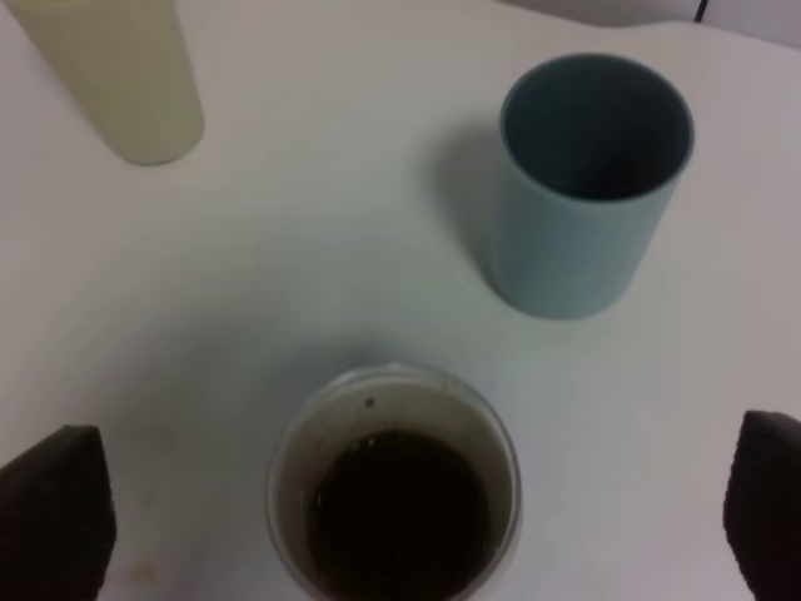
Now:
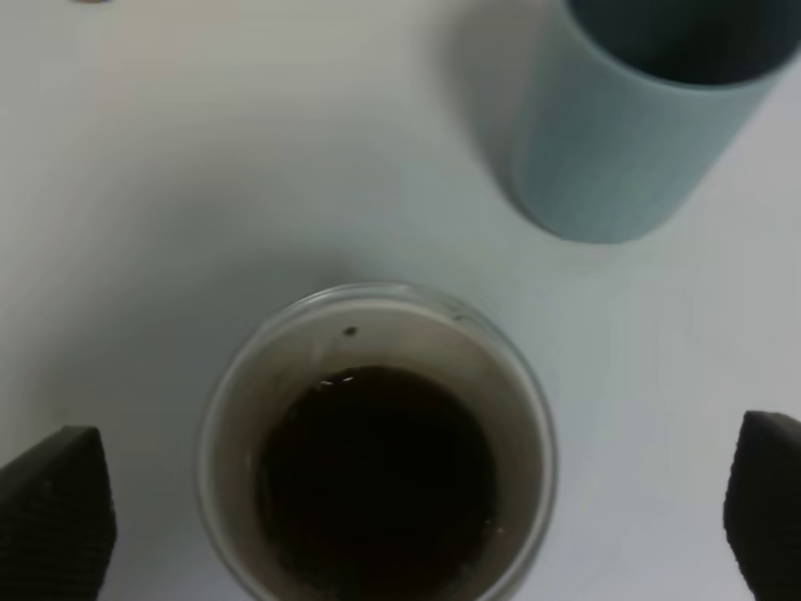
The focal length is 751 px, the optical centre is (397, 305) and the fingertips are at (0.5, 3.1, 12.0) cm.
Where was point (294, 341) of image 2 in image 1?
[329, 413]
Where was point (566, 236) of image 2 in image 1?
[538, 314]
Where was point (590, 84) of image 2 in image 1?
[533, 207]
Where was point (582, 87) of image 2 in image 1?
[529, 208]
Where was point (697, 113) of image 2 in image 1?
[618, 220]
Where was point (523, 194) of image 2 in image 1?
[502, 283]
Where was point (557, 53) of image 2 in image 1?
[507, 185]
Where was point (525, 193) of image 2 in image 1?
[503, 283]
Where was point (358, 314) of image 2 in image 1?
[374, 389]
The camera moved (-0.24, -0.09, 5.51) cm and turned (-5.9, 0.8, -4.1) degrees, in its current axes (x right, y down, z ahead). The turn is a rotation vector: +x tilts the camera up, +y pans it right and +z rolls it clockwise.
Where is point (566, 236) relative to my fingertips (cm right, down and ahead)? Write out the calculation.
In image 1: (538, 314)
Lens distortion: small
With the camera's turn undone = (538, 314) rotated by (5.9, -0.8, 4.1) degrees = (529, 246)
Parallax in x = 529 − 566 = -37 px
Pixels from centre = 529 − 397 = 132 px
Depth = (focal length × move right − pixels from centre × move ahead) / parallax = (751 × (-0.24) − 132 × 5.51) / (-37) = (-180.24 − 727.32) / (-37) = -907.56 / (-37) = 24.5 cm
Right of the camera = (x − centre x) × depth / focal length = (566 − 397) × 24.5 / 751 = 5.5 cm
Down from the camera = (y − centre y) × depth / focal length = (236 − 305) × 24.5 / 751 = -2.3 cm
From the fingertips = (right, down, depth) − fingertips = (5.5, -2.3, 24.5) − (0.5, 3.1, 12.0) = (5.0, -5.4, 12.5) cm
Is that point where the fingertips would close? no
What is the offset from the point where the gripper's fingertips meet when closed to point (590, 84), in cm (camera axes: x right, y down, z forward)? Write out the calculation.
In image 1: (533, 207)
Lens distortion: small
With the camera's turn undone = (533, 207) rotated by (5.9, -0.8, 4.1) degrees = (534, 137)
Parallax in x = 534 − 590 = -56 px
Pixels from centre = 534 − 397 = 137 px
Depth = (focal length × move right − pixels from centre × move ahead) / parallax = (751 × (-0.24) − 137 × 5.51) / (-56) = (-180.24 − 754.87) / (-56) = -935.11 / (-56) = 16.7 cm
Right of the camera = (x − centre x) × depth / focal length = (590 − 397) × 16.7 / 751 = 4.3 cm
Down from the camera = (y − centre y) × depth / focal length = (84 − 305) × 16.7 / 751 = -4.9 cm
From the fingertips = (right, down, depth) − fingertips = (4.3, -4.9, 16.7) − (0.5, 3.1, 12.0) = (3.8, -8.0, 4.7) cm
Is that point where the fingertips would close? no
